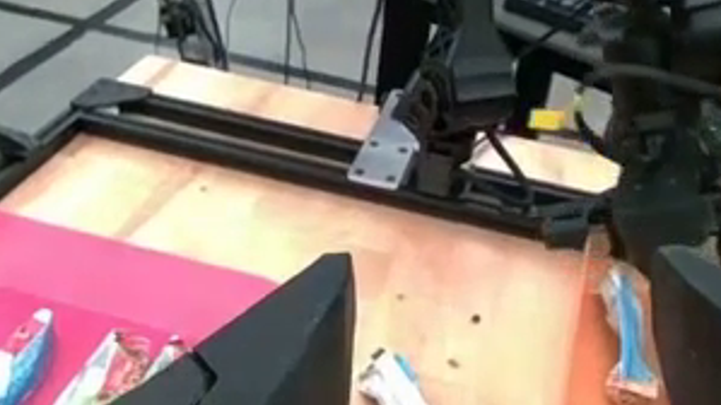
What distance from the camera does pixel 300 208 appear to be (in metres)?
0.741

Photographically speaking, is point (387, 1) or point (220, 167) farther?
point (387, 1)

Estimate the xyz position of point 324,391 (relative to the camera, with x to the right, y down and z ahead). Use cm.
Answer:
(-0.4, 2.1, 8.8)

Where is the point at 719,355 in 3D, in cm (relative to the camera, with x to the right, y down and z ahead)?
(3.9, 1.7, 8.4)

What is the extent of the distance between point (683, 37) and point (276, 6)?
2.907 metres

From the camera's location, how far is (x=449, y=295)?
2.177 feet

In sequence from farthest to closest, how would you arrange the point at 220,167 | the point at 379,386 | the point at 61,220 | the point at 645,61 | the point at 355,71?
1. the point at 355,71
2. the point at 220,167
3. the point at 61,220
4. the point at 379,386
5. the point at 645,61

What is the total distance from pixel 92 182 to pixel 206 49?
1595mm

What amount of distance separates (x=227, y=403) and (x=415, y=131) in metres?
0.678

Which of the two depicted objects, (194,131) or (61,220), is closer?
(61,220)

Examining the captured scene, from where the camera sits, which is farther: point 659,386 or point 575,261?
point 575,261

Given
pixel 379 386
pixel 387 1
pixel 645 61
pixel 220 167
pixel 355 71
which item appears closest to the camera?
pixel 645 61

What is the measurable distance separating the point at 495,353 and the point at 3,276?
0.382 meters

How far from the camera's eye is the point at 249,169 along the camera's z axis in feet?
2.554

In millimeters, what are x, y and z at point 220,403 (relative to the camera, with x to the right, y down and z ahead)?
(-11, 16, 67)

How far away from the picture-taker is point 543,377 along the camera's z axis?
0.600m

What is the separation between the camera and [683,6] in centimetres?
41.6

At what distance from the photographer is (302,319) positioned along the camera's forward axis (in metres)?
0.085

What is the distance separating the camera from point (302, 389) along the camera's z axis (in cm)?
8.0

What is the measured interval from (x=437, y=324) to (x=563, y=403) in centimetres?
11.6

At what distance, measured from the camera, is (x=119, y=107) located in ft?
2.711

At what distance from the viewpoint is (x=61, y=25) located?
114.01 inches

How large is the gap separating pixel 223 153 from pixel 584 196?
36.1 cm
